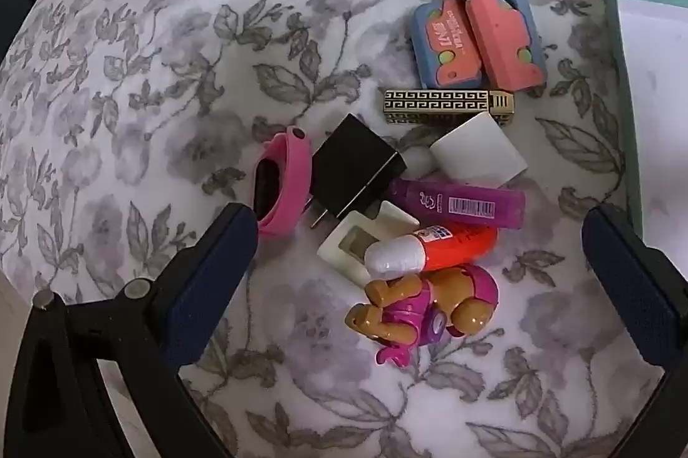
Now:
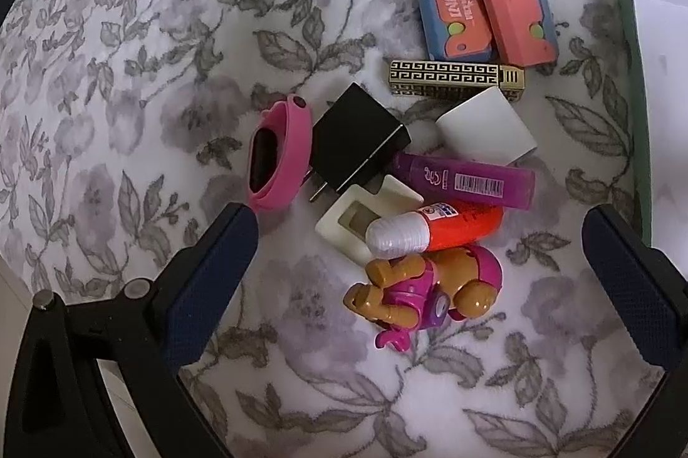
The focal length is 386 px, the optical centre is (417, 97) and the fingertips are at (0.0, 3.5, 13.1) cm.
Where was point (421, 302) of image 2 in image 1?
[419, 320]
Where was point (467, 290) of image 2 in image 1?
[463, 307]
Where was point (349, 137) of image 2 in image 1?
[347, 165]
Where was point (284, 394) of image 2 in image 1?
[292, 412]
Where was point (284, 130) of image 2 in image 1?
[285, 160]
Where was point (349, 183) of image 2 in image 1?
[348, 209]
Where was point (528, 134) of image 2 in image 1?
[519, 156]
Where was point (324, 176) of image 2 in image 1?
[324, 203]
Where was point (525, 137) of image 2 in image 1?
[516, 159]
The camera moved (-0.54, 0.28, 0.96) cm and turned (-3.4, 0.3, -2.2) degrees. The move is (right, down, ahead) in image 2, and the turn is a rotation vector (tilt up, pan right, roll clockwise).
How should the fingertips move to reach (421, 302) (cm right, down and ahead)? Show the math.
Match in image 1: (419, 320)
Lens distortion: too large to triangulate
Depth by eye ≈ 14.7 cm
Right of the camera ≈ 0.2 cm
Down from the camera ≈ 8.7 cm
From the fingertips = (right, down, depth) − fingertips = (0.2, 8.7, 14.7) − (0.0, 3.5, 13.1) = (0.2, 5.2, 1.6) cm
Between the fingers? no
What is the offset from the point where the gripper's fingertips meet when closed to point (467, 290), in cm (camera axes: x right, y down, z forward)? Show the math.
Match in image 1: (463, 307)
Lens distortion: significant, but it mostly cancels in the depth
Corrected for the turn = (463, 307) rotated by (3.4, -0.3, 2.2) degrees = (452, 280)
Parallax in x = 452 − 467 = -15 px
Pixels from centre = 452 − 417 = 35 px
Depth = (focal length × move right − pixels from centre × move ahead) / parallax = (386 × (-0.54) − 35 × 0.96) / (-15) = (-208.44 − 33.6) / (-15) = -242.04 / (-15) = 16.1 cm
Right of the camera ≈ 2.3 cm
Down from the camera ≈ 8.9 cm
From the fingertips = (right, down, depth) − fingertips = (2.3, 8.9, 16.1) − (0.0, 3.5, 13.1) = (2.3, 5.4, 3.0) cm
Between the fingers? no
